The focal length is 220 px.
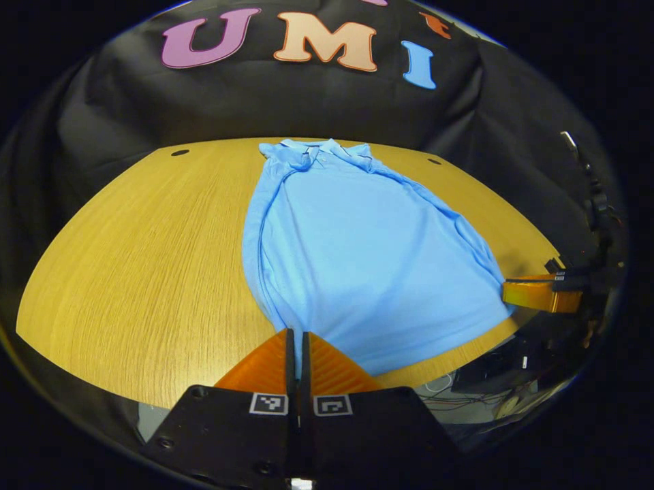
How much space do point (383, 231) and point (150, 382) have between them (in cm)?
28.9

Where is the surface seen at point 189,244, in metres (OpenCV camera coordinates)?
(-0.142, -0.001, 0.195)

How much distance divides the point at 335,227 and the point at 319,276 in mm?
83

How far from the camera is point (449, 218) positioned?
310 mm

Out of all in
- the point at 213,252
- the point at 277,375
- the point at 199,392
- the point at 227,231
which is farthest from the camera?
the point at 227,231

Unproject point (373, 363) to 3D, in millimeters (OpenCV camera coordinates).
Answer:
(37, 98, 137)

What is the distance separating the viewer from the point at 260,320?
0.150m

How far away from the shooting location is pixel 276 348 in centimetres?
11.1

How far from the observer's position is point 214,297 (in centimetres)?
15.6

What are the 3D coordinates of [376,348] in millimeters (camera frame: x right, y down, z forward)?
(40, 89, 145)

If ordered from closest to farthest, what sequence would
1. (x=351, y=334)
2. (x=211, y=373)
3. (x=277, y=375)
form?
(x=277, y=375), (x=211, y=373), (x=351, y=334)

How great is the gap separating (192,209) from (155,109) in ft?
1.867

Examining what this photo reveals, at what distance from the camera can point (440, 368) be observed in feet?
0.442

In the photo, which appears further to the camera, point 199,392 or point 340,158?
point 340,158

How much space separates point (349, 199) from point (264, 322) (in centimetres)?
22.9

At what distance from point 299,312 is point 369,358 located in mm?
68

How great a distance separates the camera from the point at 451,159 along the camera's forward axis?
2.457ft

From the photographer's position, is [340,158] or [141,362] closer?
[141,362]

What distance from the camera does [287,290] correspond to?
0.174 metres

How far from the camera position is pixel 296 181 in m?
0.335

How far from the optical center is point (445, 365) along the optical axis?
0.448 ft

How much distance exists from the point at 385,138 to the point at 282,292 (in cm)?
76.2

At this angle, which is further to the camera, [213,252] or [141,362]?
[213,252]
